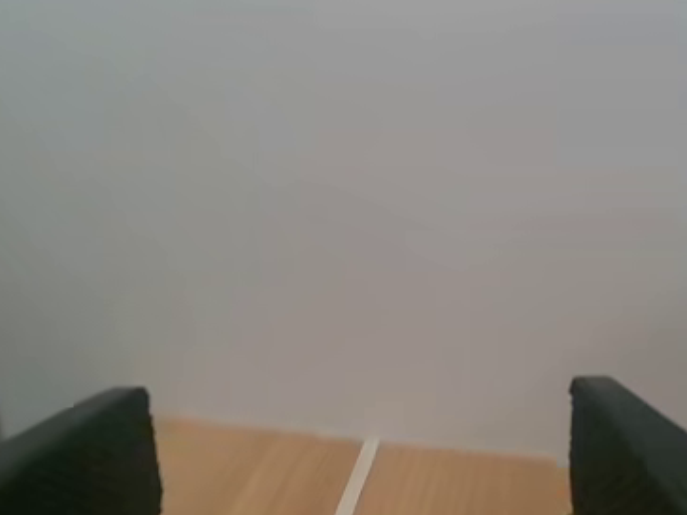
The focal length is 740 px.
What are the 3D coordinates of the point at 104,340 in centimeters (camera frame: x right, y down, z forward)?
(-18.8, 6.6, 61.9)

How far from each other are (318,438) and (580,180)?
29.2 cm

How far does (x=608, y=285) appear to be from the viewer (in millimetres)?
481

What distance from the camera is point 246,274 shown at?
559 mm

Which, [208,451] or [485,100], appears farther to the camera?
[208,451]

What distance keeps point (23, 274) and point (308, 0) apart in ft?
1.059

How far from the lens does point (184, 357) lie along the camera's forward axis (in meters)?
0.603

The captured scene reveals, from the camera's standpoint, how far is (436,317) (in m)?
0.527

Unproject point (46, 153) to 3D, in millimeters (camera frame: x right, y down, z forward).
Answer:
(-214, -76, 568)

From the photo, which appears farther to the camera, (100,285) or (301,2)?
(100,285)

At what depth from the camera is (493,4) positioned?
0.437 m

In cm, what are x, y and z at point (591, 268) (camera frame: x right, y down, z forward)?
(16.8, 0.8, 48.0)

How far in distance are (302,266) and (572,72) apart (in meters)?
0.233

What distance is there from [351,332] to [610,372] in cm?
19.1

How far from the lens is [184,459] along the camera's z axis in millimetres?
578

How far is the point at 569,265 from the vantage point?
484 millimetres

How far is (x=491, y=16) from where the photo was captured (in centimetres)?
44.0

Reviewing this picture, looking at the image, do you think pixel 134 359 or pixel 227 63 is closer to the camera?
pixel 227 63

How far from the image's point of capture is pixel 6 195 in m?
0.592

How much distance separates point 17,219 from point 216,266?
6.33 inches

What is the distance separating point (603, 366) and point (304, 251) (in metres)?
0.229
